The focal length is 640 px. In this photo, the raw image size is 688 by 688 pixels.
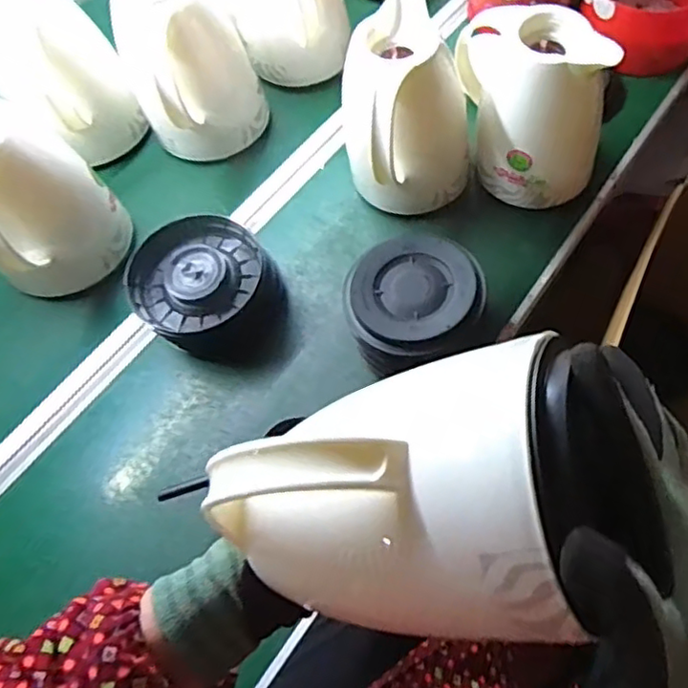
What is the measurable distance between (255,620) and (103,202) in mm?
480

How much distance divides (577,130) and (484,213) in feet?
0.47

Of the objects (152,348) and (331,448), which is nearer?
(331,448)

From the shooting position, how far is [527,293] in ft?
2.24

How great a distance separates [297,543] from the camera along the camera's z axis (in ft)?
1.18

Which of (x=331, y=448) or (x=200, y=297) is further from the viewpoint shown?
(x=200, y=297)

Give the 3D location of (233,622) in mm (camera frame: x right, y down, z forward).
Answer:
(-56, 152, 376)

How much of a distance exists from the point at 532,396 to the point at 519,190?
48.6 centimetres

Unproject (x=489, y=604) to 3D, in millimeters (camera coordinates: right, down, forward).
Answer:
(64, 110, 269)

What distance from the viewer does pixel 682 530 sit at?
0.27 metres

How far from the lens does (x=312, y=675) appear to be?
1.648ft

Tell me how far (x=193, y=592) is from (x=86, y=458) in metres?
0.32

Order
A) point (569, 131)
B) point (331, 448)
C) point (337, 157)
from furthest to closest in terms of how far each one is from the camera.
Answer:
point (337, 157) > point (569, 131) > point (331, 448)

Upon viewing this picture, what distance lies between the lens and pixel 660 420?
12.24 inches

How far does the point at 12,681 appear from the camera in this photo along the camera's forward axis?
1.218 feet

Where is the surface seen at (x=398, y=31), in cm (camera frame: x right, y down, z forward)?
(6.1, -32.4, 64.2)

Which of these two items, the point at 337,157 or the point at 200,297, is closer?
the point at 200,297

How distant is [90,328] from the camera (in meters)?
0.71

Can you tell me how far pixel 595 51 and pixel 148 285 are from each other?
500mm

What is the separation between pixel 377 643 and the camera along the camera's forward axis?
482mm

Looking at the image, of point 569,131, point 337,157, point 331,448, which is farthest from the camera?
point 337,157

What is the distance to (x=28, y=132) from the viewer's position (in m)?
0.65

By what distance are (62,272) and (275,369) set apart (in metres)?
0.23
